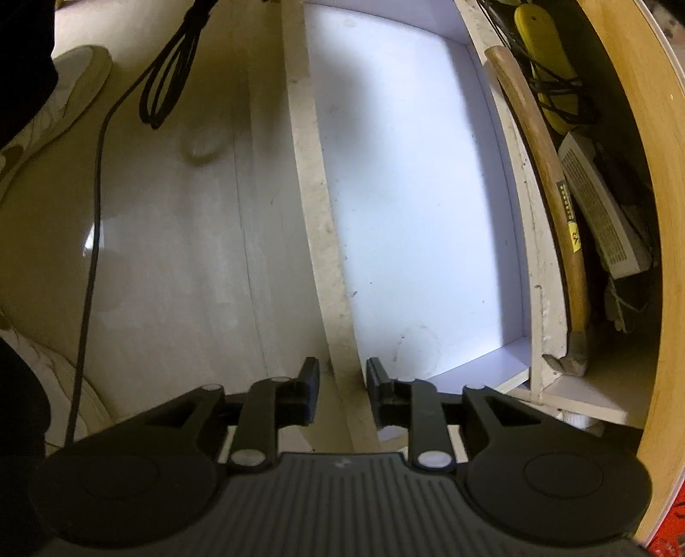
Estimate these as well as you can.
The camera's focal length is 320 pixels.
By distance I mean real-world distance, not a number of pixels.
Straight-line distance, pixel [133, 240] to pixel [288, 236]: 19.2 centimetres.
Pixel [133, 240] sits 26.7 centimetres from the camera.
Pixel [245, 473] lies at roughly 5.3 centimetres from the camera.
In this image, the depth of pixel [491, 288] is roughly 32.7 centimetres.
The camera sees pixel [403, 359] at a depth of 28.1 centimetres.
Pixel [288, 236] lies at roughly 18.7 centimetres from the camera.
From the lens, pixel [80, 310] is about 24.3 centimetres away.
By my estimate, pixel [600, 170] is 21.6 centimetres from the camera.
